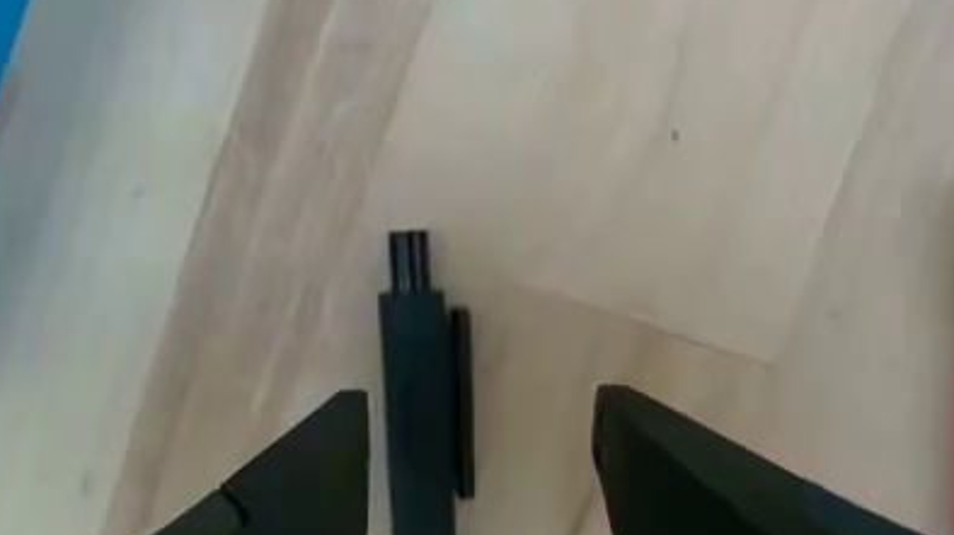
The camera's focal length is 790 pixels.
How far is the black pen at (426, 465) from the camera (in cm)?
12.5
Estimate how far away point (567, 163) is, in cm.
11.7
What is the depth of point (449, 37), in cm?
11.7
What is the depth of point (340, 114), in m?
0.118
